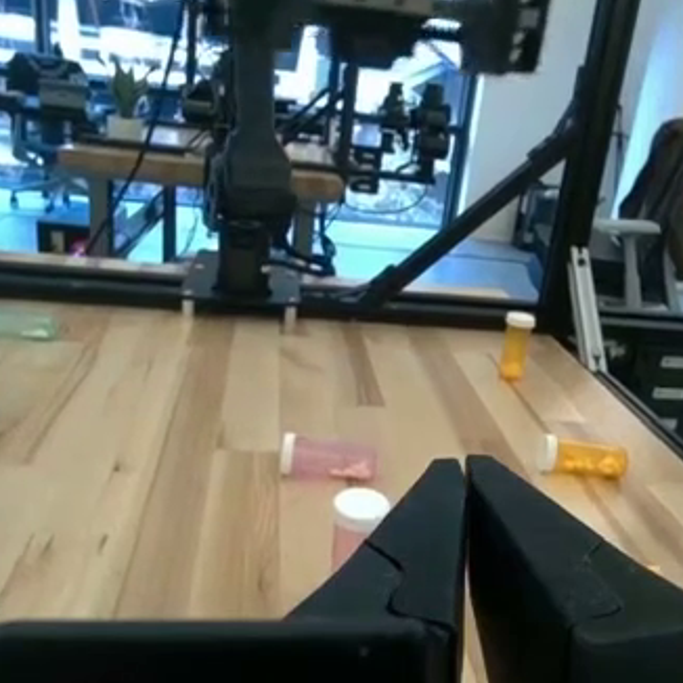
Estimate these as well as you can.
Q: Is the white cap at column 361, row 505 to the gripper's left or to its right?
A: Left
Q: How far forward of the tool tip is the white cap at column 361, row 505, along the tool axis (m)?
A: Around 0.183 metres
